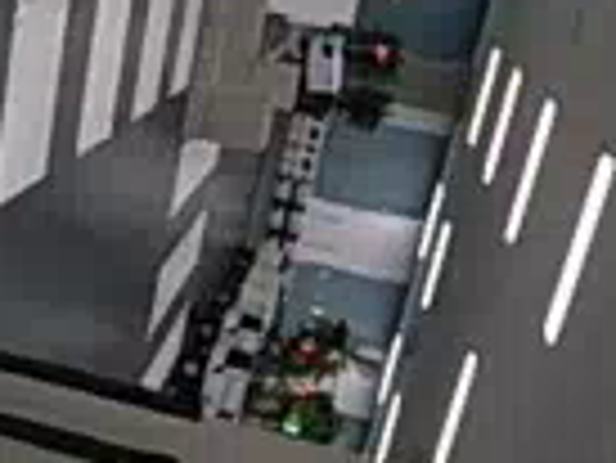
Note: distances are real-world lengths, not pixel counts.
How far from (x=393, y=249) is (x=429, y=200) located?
0.890 meters

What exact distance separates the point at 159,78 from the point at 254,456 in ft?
9.673

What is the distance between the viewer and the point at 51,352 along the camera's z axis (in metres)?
4.513

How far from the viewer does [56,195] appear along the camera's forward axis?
3.973 m

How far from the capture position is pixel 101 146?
14.823ft

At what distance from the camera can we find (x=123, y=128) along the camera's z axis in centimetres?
492.5

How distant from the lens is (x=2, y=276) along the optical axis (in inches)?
137.29

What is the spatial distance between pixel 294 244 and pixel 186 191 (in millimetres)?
7622

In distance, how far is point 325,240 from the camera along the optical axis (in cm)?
1508.1

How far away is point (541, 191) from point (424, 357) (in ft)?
12.255

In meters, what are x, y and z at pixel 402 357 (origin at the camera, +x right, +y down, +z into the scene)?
(1.159, 1.664, 13.266)

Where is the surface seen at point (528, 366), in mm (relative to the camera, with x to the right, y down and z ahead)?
(1461, 937, 7111)

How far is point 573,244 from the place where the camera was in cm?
680.4

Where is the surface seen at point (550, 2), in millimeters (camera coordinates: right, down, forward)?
(2192, -2148, 9824)

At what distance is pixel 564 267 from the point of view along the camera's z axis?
6747 mm

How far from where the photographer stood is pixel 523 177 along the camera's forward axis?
8.937m
